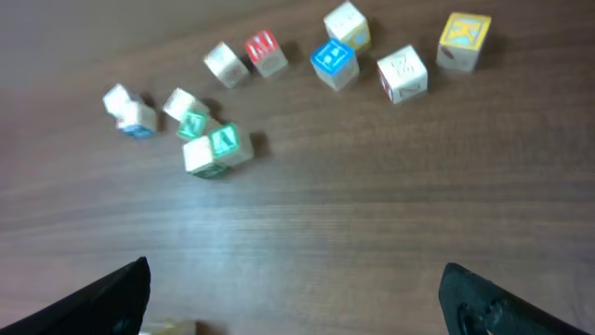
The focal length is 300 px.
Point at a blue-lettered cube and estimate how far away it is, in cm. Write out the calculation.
Location: (333, 60)
Endpoints: (322, 46), (350, 81)
Span in the image = sqrt((350 - 322)^2 + (81 - 46)^2) = 45 px
Physical span ≈ 4.2 cm
Depth = focal length * physical span / span in the image = 300 * 4.2 / 45 = 28.0 cm
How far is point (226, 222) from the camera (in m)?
0.299
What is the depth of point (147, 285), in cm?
9.5
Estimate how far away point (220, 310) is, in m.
0.276
